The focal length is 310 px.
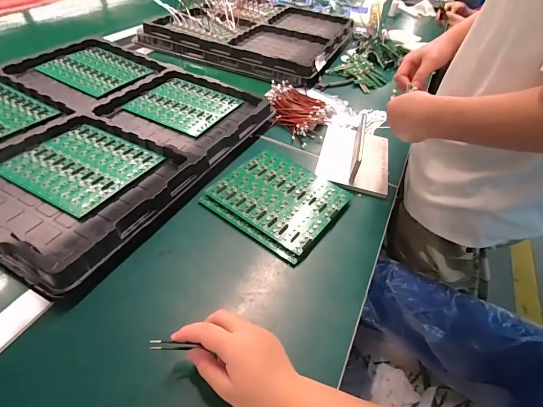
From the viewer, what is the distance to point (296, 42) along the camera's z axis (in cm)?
101.7

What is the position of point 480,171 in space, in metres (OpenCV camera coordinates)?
(0.320, -0.049, 0.479)

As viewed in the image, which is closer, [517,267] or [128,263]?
[128,263]

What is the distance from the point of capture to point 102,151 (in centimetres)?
55.2

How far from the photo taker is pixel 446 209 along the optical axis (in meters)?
0.541

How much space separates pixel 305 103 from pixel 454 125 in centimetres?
41.1

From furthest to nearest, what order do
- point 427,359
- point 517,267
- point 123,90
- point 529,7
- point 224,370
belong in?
point 517,267 → point 427,359 → point 123,90 → point 529,7 → point 224,370

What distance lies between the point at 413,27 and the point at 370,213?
1.405 meters

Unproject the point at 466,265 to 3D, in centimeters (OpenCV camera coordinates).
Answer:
(35.5, 11.3, 56.8)

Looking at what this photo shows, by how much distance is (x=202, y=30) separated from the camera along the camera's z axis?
3.147 ft

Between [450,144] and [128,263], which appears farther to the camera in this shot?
[450,144]

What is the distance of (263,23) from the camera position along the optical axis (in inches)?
41.24

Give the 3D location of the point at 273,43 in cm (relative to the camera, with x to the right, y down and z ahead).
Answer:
(0.7, -50.9, 99.9)

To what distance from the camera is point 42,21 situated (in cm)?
132.3

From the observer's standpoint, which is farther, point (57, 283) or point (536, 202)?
point (536, 202)

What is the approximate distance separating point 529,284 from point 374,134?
1.136 metres

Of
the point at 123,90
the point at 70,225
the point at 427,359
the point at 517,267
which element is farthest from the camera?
the point at 517,267

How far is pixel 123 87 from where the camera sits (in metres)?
0.708

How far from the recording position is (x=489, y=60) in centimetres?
42.3

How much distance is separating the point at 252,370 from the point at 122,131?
47.8 cm

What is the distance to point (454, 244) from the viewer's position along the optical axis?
556 mm

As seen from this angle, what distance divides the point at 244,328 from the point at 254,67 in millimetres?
747

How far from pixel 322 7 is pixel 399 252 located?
3.970ft
